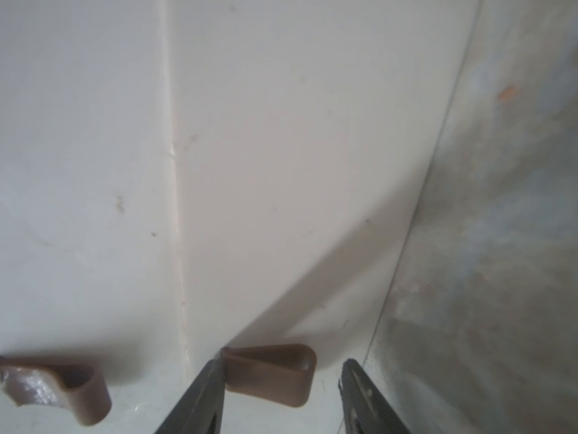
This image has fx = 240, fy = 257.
| the point at column 334, row 241 distance from lens | 0.084 m |
| the lowest drawer at column 283, row 169 vs the point at column 314, row 409 nearer | the lowest drawer at column 283, row 169 |
| straight-line distance the point at column 314, row 409 to the point at column 380, row 203 | 0.093 m |
| sensor-to-point at column 380, row 203 distance | 0.080 m |
